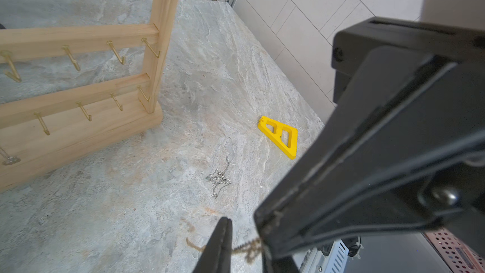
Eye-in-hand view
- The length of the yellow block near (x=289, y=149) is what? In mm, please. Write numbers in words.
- one hundred seventeen millimetres
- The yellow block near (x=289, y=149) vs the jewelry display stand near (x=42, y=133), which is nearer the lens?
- the jewelry display stand
